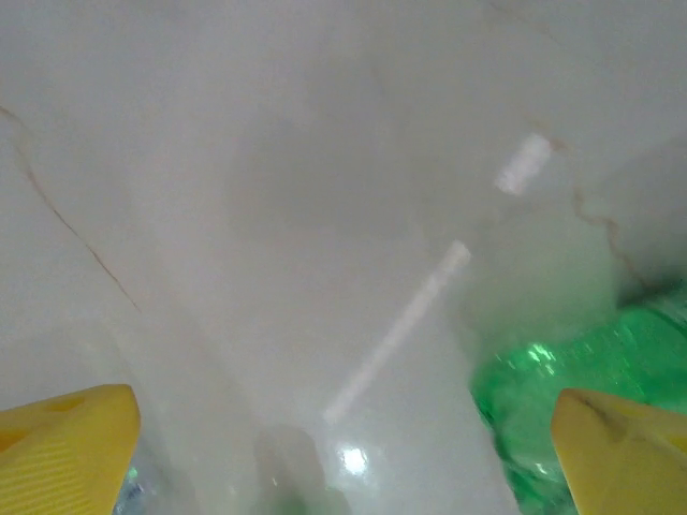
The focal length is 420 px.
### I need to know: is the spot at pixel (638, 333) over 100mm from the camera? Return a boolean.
true

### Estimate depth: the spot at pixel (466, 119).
146mm

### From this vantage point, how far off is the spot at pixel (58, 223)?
160mm

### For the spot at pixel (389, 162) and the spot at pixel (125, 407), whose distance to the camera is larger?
the spot at pixel (389, 162)

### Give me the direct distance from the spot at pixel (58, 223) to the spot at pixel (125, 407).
104mm

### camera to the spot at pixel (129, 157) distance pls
151mm

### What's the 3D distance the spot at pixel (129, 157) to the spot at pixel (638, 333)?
208mm

